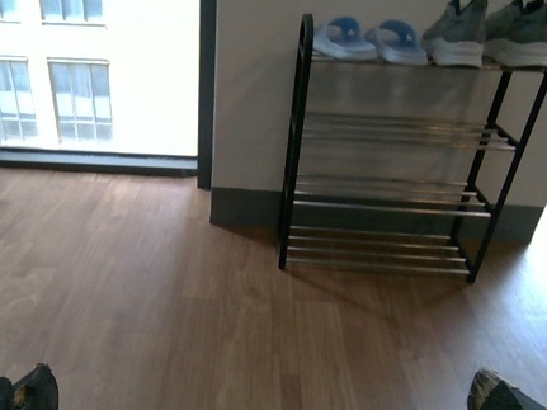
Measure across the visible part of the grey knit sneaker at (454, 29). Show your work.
Real size ≈ 10.6 cm
Edge pixels: (427, 29), (484, 31)
Apparent size = sqrt((484 - 427)^2 + (31 - 29)^2) = 57 px
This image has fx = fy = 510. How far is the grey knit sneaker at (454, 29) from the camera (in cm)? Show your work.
Distance = focal length * real size / apparent size = 510 * 10.6 / 57 = 94.8 cm
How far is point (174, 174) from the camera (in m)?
1.659
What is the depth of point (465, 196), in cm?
126.2
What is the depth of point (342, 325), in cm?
101.5
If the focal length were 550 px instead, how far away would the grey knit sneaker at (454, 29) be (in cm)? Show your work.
Distance = focal length * real size / apparent size = 550 * 10.6 / 57 = 102.3 cm
